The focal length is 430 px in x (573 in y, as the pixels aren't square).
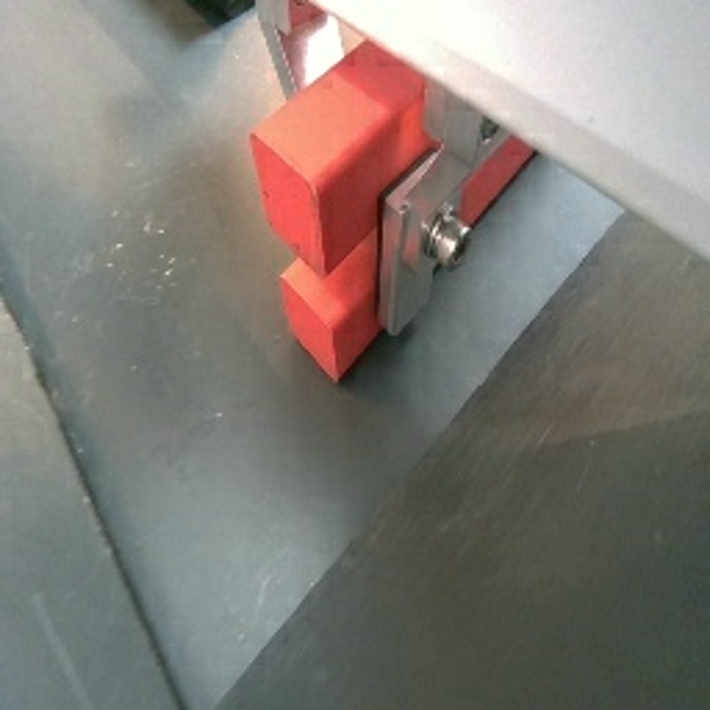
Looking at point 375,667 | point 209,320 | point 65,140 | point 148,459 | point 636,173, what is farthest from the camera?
point 65,140

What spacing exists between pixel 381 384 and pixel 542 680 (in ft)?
0.29

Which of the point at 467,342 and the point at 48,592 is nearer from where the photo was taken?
the point at 48,592

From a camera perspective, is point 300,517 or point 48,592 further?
point 300,517

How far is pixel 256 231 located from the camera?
176mm

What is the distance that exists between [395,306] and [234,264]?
6.9 cm

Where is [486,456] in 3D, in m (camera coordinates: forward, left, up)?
(0.109, -0.035, -0.019)

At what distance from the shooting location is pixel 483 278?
16.2 cm

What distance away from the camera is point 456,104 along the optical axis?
0.11 m

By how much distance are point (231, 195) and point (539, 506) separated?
0.494 ft

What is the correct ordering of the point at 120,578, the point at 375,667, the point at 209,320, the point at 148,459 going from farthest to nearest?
the point at 209,320, the point at 148,459, the point at 120,578, the point at 375,667

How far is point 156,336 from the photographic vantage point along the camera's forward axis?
0.16 metres

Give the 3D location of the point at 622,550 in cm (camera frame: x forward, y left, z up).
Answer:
(7.1, -4.6, -2.4)

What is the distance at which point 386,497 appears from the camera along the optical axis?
0.13m

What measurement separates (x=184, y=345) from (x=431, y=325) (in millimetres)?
89

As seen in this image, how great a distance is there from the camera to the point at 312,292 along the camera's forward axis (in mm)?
138

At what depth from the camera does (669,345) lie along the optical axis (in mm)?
98

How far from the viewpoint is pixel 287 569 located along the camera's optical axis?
124mm

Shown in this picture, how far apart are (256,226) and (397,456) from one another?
9.2 centimetres

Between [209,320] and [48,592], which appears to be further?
[209,320]

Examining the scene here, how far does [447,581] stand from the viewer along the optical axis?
0.09 m

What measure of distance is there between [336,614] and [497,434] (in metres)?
0.05

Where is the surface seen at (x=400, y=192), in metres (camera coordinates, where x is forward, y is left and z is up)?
(0.118, -0.015, 0.033)
